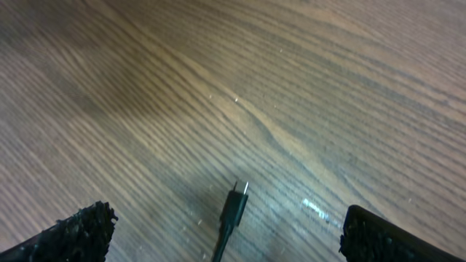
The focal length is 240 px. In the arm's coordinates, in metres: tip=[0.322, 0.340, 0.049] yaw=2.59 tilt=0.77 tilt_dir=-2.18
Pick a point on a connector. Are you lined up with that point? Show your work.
Connector: at (237, 199)
Going straight down, the gripper lands at: (226, 215)
Error right in the image ≈ 0.007 m
Error up in the image ≈ 0.010 m
Image right, in the arm's axes = (cos(yaw), sin(yaw)) = (cos(2.59), sin(2.59)) = (-0.852, 0.524)
Image up, in the arm's axes = (-sin(yaw), cos(yaw)) = (-0.524, -0.852)
Move = error right × image right + error up × image up = 0.007 × (-0.852, 0.524) + 0.010 × (-0.524, -0.852) = (-0.011, -0.005) m
Target = tip + move = (0.322, 0.340) + (-0.011, -0.005) = (0.311, 0.335) m
Distance to move = √((-0.011)² + (-0.005)²) = 0.012 m
Lined up (within 0.02 m)? 0.012 < 0.02, so yes
